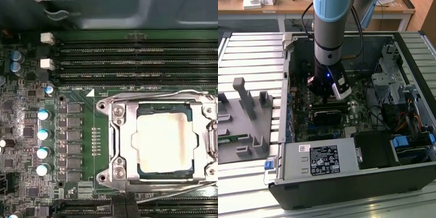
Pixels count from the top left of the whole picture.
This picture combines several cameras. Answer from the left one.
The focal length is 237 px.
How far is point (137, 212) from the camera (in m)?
0.13
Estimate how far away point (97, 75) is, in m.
0.19
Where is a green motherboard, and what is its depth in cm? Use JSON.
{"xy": [75, 118], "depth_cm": 17.9}
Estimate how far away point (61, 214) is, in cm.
17.2
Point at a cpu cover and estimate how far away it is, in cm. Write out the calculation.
Location: (121, 141)
Edges: (159, 93), (163, 192)
Apparent size = √((163 - 159)² + (192 - 93)²) = 99 px
Real size ≈ 7.5 cm
Distance from the camera = focal length · real size / apparent size = 237 · 7.5 / 99 = 18.0 cm
